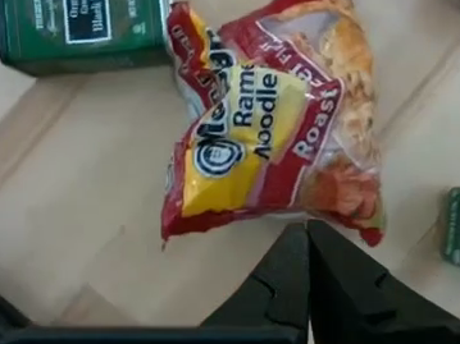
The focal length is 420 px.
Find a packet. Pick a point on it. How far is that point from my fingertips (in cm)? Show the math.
Where the fingertips would meet: pixel (303, 238), depth ≈ 11.0 cm
Packet: pixel (277, 155), depth ≈ 18.3 cm
Forward = object depth - fingertip depth = 18.3 - 11.0 = 7.3 cm
Right of the fingertips ≈ -0.5 cm
Down from the fingertips ≈ -2.4 cm
Total distance = √(forward² + right² + down²) = √(7.3² + (-0.5)² + (-2.4)²) = 7.7 cm
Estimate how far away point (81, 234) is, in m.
0.23
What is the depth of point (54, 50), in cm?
19.7
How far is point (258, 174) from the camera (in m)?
0.18
